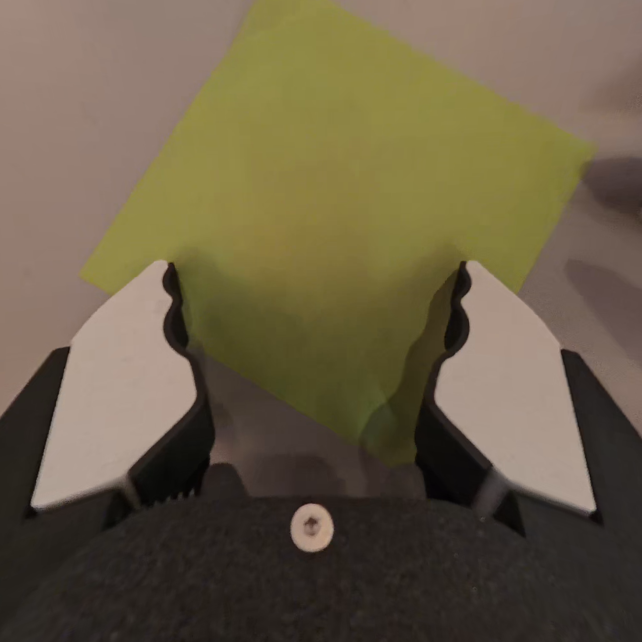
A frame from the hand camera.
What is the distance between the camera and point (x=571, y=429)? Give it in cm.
6.9 cm
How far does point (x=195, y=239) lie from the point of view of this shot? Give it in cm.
13.9 cm
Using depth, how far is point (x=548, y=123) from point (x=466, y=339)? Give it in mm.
119 mm
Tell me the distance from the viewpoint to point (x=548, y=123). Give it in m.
0.141 m
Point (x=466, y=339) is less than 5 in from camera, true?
yes
